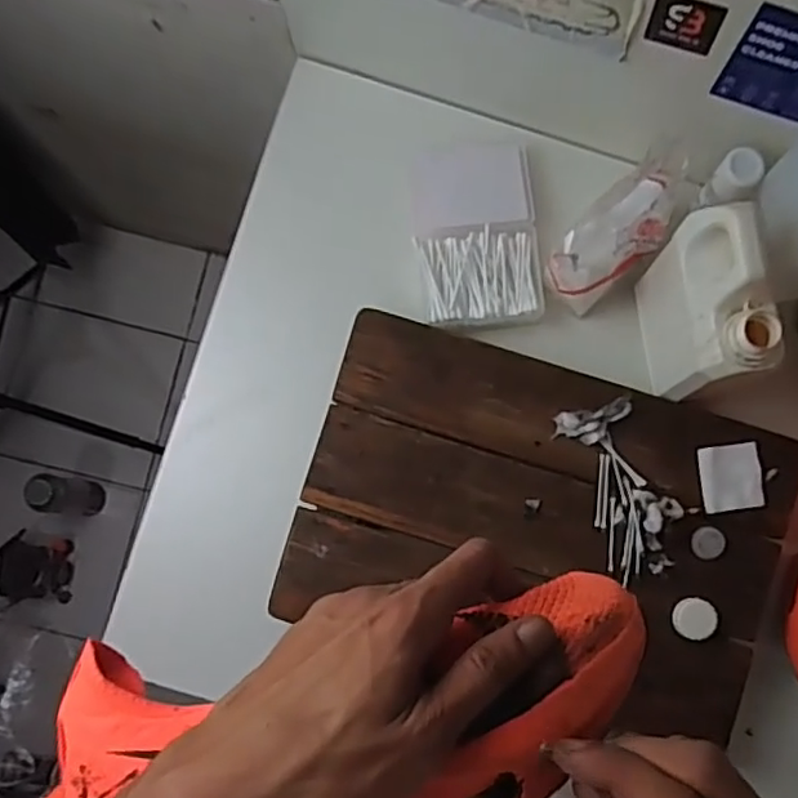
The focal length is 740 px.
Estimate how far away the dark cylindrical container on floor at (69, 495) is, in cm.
131.2
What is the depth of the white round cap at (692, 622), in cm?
63.0
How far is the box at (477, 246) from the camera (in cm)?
67.1
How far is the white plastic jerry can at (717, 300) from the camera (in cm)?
59.7
